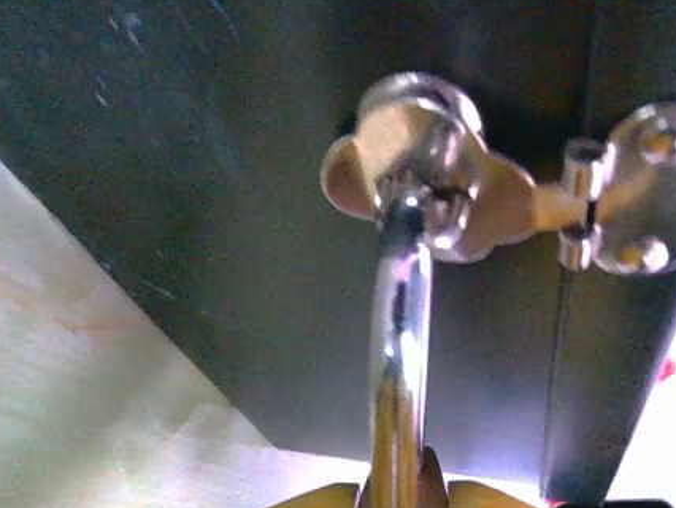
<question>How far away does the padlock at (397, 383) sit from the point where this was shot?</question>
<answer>0.062 meters.</answer>
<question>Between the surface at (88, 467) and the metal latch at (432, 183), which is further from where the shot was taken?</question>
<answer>The surface at (88, 467).</answer>
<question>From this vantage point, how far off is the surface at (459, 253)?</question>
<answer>0.064 meters.</answer>
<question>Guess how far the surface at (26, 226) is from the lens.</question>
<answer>0.088 meters.</answer>
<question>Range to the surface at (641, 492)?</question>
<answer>0.527 meters.</answer>
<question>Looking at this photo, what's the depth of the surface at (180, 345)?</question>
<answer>0.122 meters.</answer>
